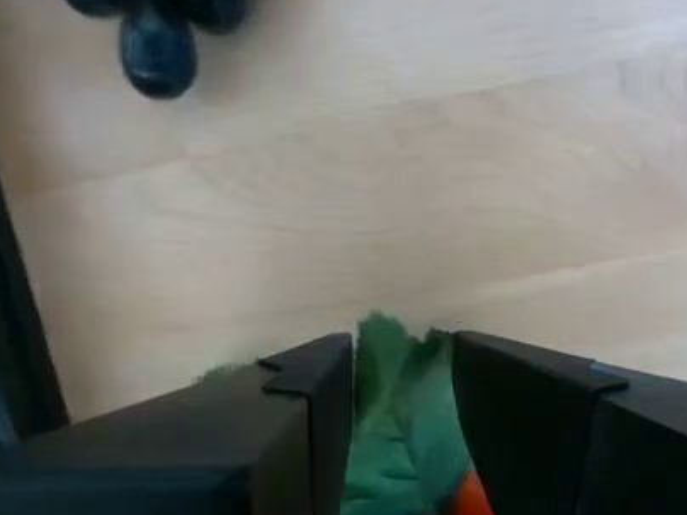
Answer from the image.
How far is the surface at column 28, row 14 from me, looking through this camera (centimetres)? 14.4cm
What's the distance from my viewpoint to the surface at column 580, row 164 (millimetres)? 121mm
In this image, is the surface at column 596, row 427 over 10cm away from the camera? no
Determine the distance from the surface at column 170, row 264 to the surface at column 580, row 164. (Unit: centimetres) 10.4cm
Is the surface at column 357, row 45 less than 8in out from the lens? yes
